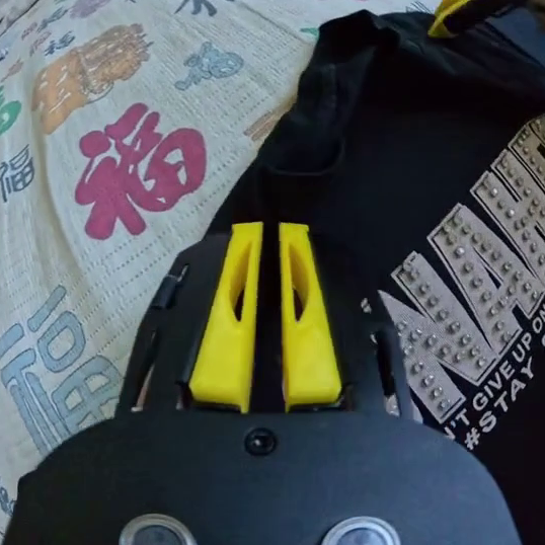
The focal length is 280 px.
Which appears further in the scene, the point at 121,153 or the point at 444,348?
the point at 121,153

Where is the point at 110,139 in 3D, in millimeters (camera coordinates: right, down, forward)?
(-143, -111, 206)

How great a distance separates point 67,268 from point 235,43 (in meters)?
0.253

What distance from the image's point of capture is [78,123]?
212 mm

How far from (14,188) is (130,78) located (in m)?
0.170

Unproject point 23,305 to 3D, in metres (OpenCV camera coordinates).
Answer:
(-0.215, 0.039, 0.194)

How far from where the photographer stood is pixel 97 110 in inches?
8.40

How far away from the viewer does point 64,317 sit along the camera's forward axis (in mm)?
189

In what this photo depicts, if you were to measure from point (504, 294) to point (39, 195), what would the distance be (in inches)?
15.53

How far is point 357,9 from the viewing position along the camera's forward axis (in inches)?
8.10

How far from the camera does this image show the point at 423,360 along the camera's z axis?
6.43 inches

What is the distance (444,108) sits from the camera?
0.175 meters

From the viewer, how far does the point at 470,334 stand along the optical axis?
16.1cm

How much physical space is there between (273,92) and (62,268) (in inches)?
8.82

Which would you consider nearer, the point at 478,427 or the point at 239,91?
the point at 478,427

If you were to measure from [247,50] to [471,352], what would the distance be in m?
0.305

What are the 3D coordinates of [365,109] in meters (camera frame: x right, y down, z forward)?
(0.072, -0.121, 0.186)

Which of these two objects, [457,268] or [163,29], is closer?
[457,268]

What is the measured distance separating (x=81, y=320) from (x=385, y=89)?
29.7cm

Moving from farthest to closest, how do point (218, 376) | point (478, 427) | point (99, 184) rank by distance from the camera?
point (99, 184) > point (478, 427) > point (218, 376)

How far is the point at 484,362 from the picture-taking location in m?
0.158

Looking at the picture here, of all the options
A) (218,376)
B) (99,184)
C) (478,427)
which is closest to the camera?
(218,376)

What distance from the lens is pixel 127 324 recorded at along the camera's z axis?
18.3 cm
